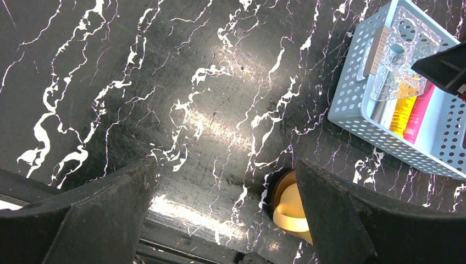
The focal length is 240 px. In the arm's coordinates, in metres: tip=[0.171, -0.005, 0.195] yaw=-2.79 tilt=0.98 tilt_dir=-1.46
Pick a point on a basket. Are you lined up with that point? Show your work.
Basket: at (432, 159)
Spot straight below the gripper: (181, 154)
Error right in the image ≈ 0.379 m
Error up in the image ≈ -0.009 m
Image right, in the arm's axes = (cos(yaw), sin(yaw)) = (cos(-2.79), sin(-2.79)) = (-0.939, -0.344)
Image up, in the arm's axes = (-sin(yaw), cos(yaw)) = (0.344, -0.939)
Move = error right × image right + error up × image up = 0.379 × (-0.939, -0.344) + (-0.009) × (0.344, -0.939) = (-0.359, -0.122) m
Target = tip + move = (0.171, -0.005) + (-0.359, -0.122) = (-0.188, -0.127) m
Distance to move = √((-0.359)² + (-0.122)²) = 0.379 m
Lined up (within 0.02 m)? 0.379 ≥ 0.02, so no
